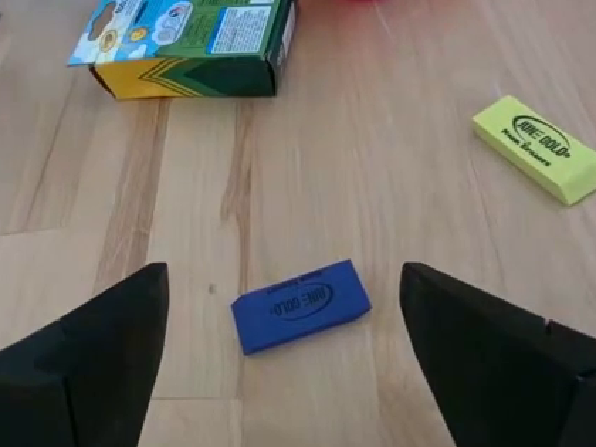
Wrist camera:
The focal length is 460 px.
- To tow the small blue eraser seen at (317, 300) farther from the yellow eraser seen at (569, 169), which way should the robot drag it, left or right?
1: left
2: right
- 1
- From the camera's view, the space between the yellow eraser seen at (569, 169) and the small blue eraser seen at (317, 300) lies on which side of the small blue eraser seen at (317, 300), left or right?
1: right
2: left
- 1
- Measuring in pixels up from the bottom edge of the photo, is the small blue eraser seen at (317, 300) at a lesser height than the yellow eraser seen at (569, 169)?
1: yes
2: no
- 1
